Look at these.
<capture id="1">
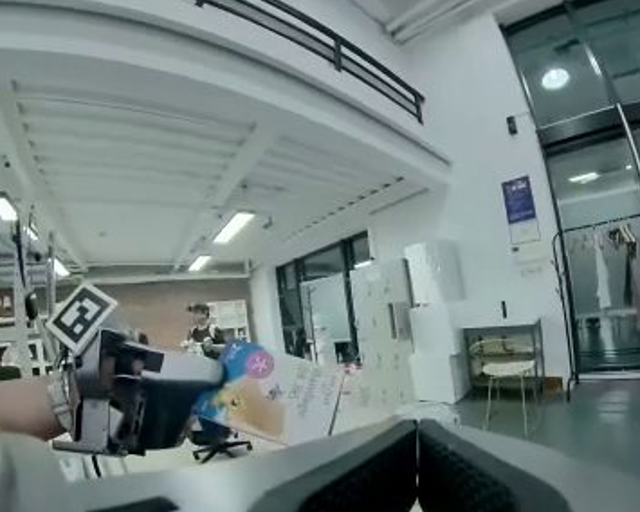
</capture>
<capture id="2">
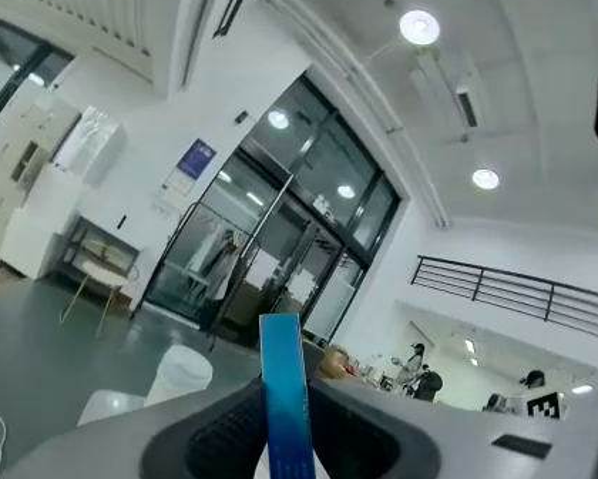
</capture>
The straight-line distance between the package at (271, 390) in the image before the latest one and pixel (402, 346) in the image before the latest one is two hundred seventy-two centimetres.
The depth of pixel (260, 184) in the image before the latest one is three hundred thirty centimetres.
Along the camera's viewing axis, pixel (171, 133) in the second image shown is two hundred eighteen centimetres out.
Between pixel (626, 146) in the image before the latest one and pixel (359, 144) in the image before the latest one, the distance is two hundred fifty-three centimetres.
